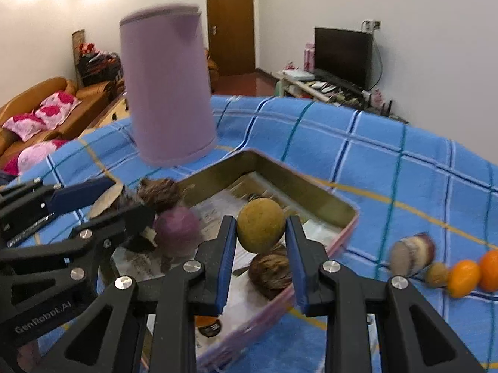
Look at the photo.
How much is the width of the round yellow-brown fruit at <261, 229>? Use a full sentence.
Answer:
In reality, the round yellow-brown fruit at <261, 229> is 2.4 cm wide.
How far away from the viewer does the rough brown fruit at <270, 270> sit? Use a full sentence.
Answer:
The camera sees the rough brown fruit at <270, 270> at a depth of 15.2 cm.
Which one is closer to the lens, the round yellow-brown fruit at <261, 229> or the purple fruit at <176, 231>, in this image? Use a full sentence.
Answer:
Comparing how far the round yellow-brown fruit at <261, 229> and the purple fruit at <176, 231> are from the camera, the nearer is the round yellow-brown fruit.
Quick one: depth of the small brown fruit at <436, 274>? Use a full sentence.
Answer:
The small brown fruit at <436, 274> has a depth from the camera of 14.0 cm.
Checking: how far is the halved fruit at <411, 252> from my camera right now? Use a full sentence.
Answer:
The distance from the camera to the halved fruit at <411, 252> is 15.1 cm.
